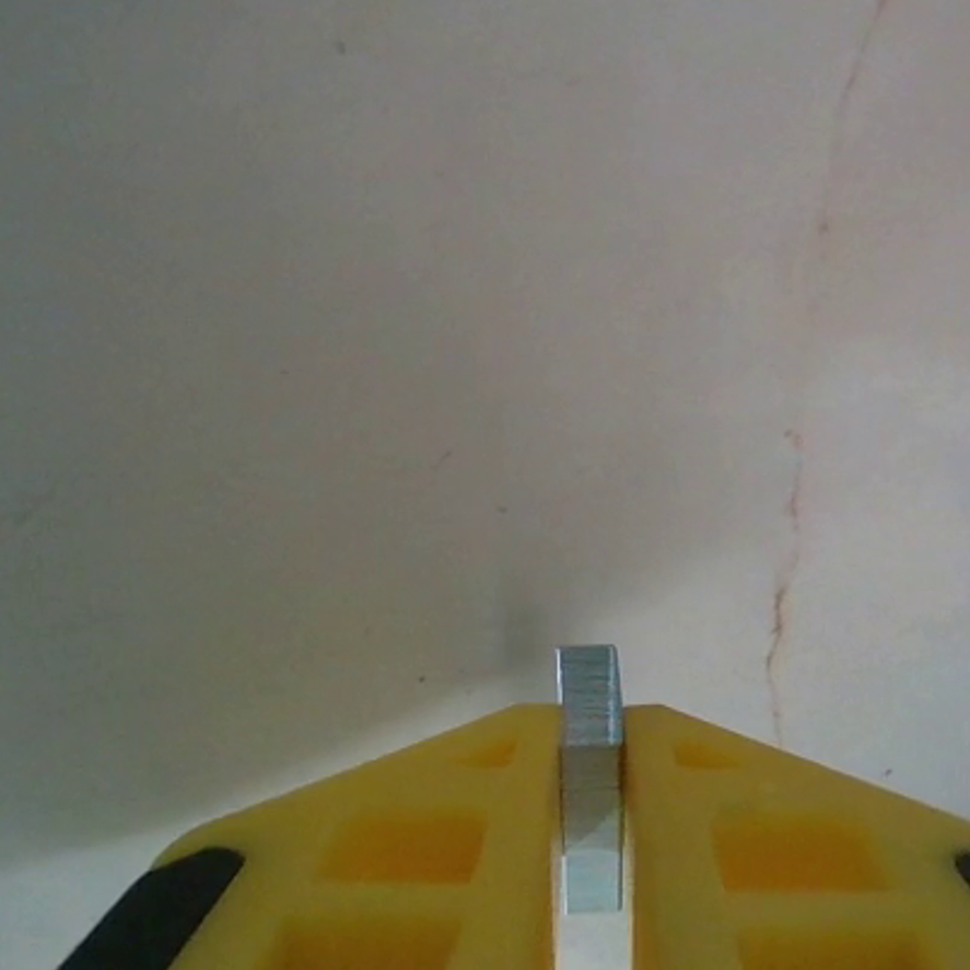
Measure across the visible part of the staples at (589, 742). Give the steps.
Physical size ≈ 2.8 cm
Edges: (589, 645), (589, 913)
Size in pixels = 913 - 645 = 268 px
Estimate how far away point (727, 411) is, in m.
0.10
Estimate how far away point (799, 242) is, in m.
0.10
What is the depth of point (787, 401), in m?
0.10
